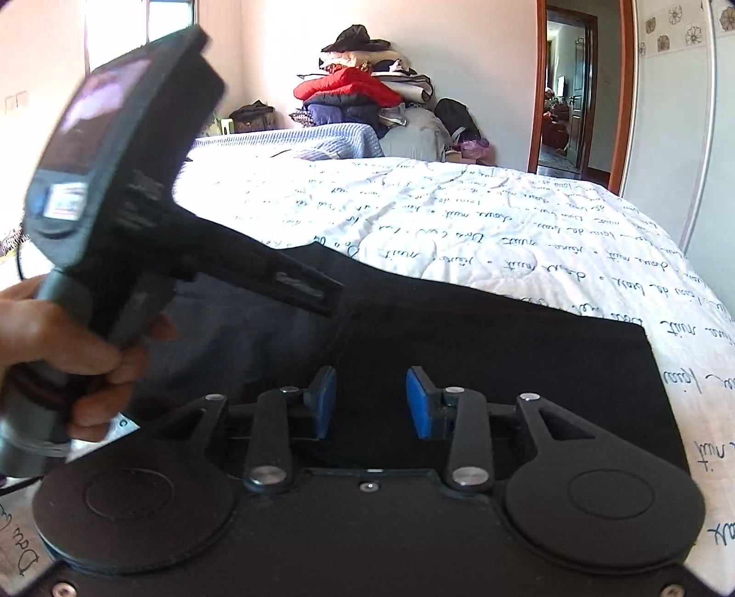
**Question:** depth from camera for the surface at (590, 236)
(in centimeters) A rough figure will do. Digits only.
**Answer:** 38

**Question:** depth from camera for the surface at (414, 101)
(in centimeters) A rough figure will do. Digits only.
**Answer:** 203

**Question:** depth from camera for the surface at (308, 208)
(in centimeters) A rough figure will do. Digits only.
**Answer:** 49

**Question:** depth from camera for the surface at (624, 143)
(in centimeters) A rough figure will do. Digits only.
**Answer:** 111

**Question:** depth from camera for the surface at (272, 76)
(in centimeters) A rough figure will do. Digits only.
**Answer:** 251

